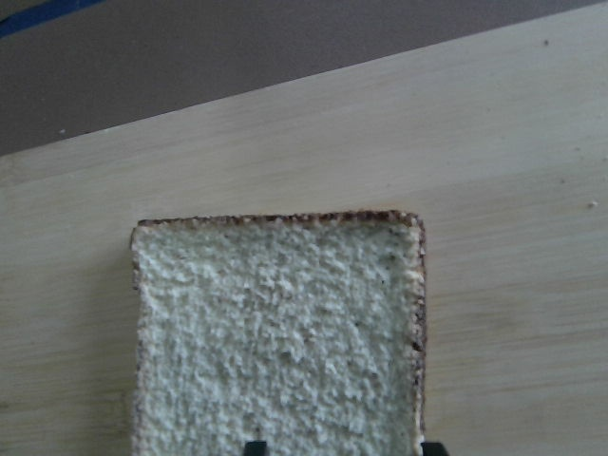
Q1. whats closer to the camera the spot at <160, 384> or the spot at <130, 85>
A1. The spot at <160, 384>

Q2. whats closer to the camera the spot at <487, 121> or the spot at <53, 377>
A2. The spot at <487, 121>

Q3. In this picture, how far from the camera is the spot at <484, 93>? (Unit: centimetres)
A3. 16.2 centimeters

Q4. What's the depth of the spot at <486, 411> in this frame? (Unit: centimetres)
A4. 15.0 centimeters

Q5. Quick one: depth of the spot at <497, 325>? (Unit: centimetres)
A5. 15.2 centimeters

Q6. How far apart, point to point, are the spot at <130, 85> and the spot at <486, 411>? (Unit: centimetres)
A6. 20.0 centimeters

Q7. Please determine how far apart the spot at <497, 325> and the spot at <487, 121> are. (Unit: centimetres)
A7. 7.3 centimeters

